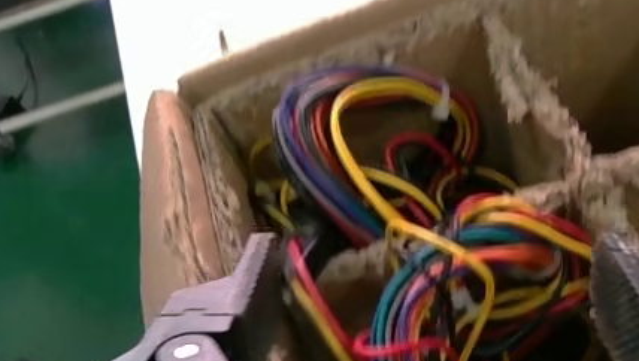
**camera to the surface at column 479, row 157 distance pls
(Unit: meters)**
0.247 m

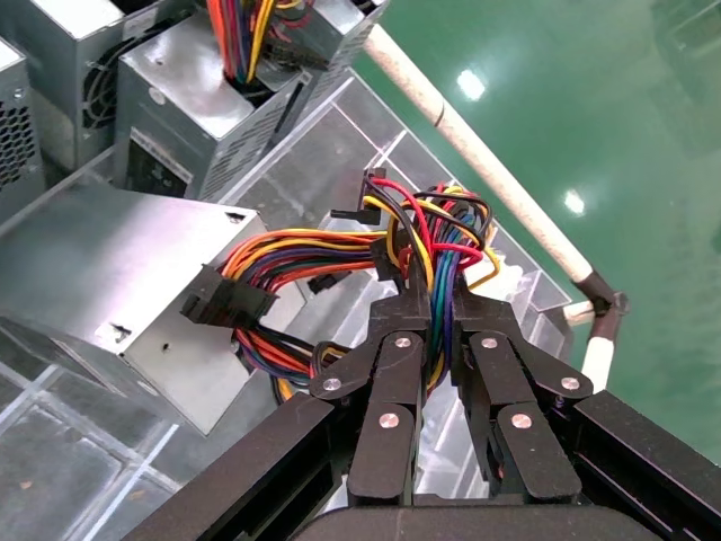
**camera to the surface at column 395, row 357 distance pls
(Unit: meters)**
0.111 m

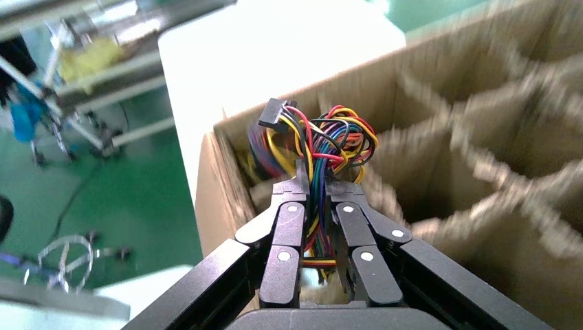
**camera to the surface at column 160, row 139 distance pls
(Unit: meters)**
1.872 m

